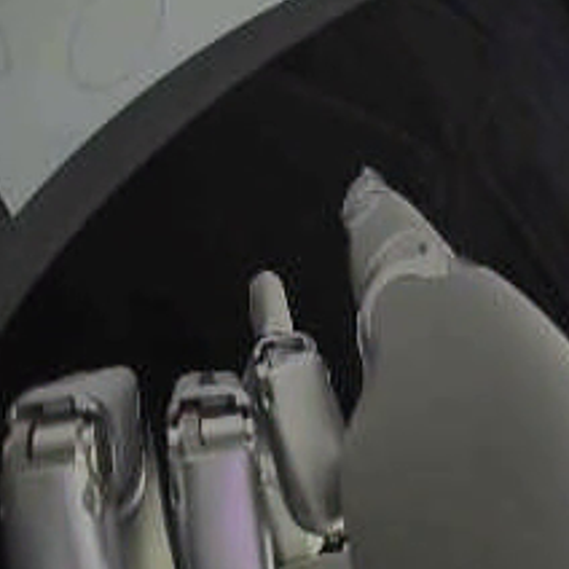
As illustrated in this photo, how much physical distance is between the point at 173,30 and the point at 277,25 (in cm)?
17.6

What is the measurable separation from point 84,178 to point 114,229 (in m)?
0.053

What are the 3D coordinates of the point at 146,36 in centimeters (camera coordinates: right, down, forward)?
(-9.2, -12.4, 20.8)

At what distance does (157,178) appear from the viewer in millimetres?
322

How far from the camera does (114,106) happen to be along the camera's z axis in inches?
8.85

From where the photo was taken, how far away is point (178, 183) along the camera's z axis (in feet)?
1.097

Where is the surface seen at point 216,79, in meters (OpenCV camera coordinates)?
(-0.071, -0.158, 0.336)

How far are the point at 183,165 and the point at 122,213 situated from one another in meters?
0.069

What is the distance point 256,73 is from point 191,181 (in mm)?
129

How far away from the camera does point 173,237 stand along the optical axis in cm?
33.0

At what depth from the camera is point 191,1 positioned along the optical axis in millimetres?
219

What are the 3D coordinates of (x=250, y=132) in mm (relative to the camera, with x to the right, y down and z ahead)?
(-39, -129, 382)

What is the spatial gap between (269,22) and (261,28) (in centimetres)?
1.1

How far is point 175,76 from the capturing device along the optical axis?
0.284 meters

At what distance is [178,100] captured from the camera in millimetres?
306

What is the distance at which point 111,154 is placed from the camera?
0.268 metres

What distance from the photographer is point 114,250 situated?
29.8 centimetres
